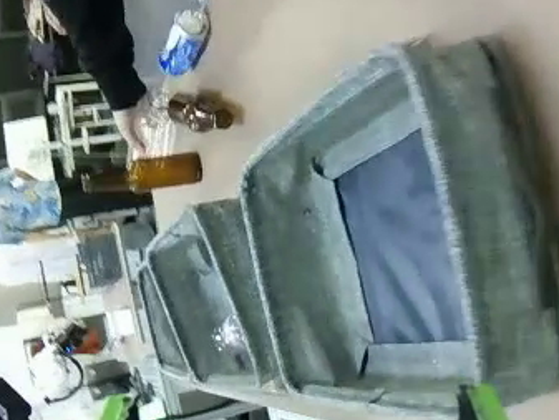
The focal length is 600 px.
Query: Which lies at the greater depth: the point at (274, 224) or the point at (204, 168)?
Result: The point at (204, 168).
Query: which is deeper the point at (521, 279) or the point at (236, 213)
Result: The point at (236, 213).
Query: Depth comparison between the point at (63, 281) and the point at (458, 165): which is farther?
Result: The point at (63, 281).
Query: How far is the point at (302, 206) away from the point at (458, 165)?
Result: Around 29.0 cm.
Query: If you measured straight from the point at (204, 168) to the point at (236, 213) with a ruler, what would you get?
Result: Around 31.1 cm.
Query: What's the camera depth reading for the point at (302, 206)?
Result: Around 58.9 cm.
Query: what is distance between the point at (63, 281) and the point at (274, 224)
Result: Around 489.9 cm.
